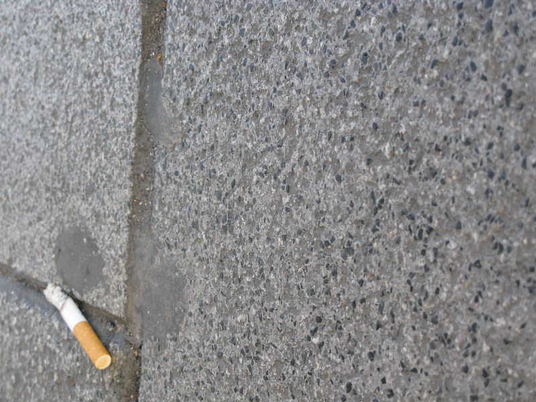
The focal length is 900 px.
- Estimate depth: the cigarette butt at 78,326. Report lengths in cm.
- 40.0cm
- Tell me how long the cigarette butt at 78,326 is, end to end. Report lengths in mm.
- 45mm
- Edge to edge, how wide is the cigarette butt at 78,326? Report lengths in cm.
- 0.8cm
